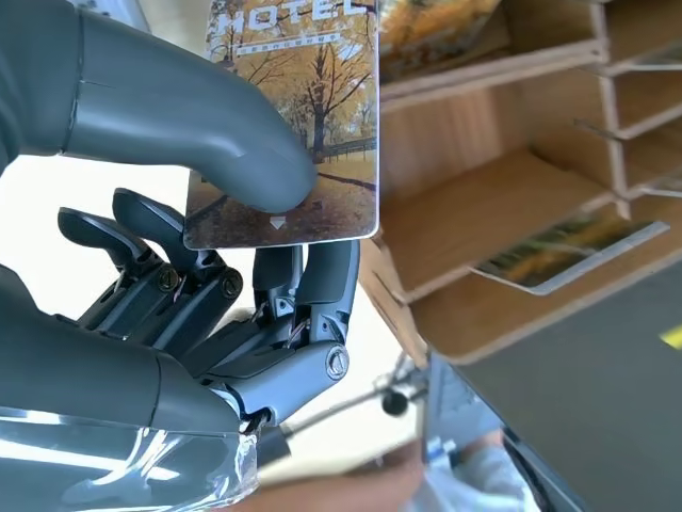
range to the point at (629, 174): 20.6 cm
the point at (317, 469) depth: 50.1 cm
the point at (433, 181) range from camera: 22.9 cm
